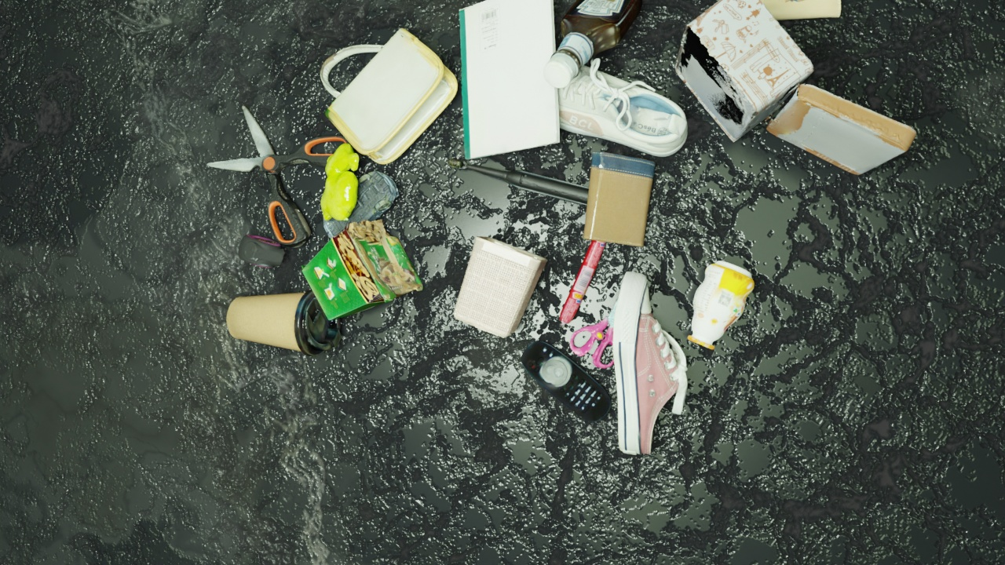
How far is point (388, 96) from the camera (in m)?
0.96
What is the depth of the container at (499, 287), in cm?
94.7
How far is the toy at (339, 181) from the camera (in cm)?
97.3
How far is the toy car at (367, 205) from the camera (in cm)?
100.2
